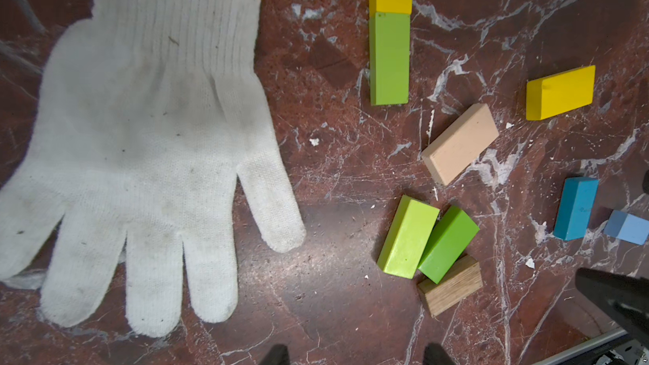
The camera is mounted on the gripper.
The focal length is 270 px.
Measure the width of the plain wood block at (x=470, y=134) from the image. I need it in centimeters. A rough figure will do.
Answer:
3 cm
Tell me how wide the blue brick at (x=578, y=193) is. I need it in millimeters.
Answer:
32 mm
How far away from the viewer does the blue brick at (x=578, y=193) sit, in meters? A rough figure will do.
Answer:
0.27 m
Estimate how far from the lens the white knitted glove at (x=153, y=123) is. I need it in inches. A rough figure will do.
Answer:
6 in
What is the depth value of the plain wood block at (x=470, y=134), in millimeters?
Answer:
206 mm
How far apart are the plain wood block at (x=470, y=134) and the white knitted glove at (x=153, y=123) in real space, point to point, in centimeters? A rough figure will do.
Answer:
21 cm
